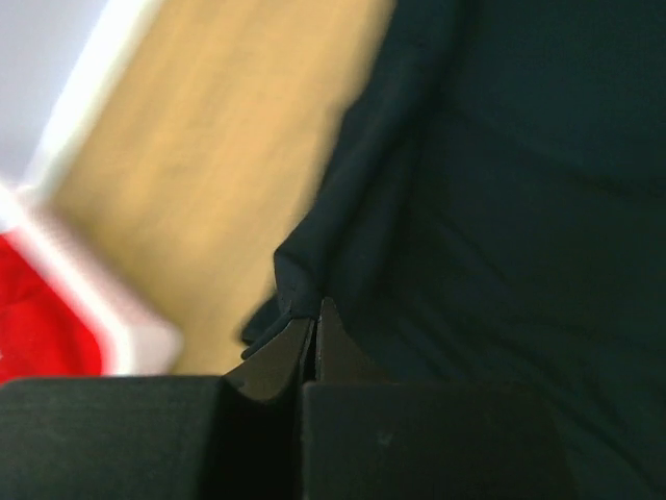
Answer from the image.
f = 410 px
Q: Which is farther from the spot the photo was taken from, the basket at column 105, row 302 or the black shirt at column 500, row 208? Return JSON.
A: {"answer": "basket"}
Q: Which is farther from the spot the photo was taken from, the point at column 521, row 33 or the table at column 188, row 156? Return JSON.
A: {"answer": "table at column 188, row 156"}
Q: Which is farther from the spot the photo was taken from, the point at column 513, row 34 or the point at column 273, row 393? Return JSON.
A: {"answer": "point at column 513, row 34"}
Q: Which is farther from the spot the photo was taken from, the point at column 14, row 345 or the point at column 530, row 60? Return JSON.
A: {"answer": "point at column 14, row 345"}
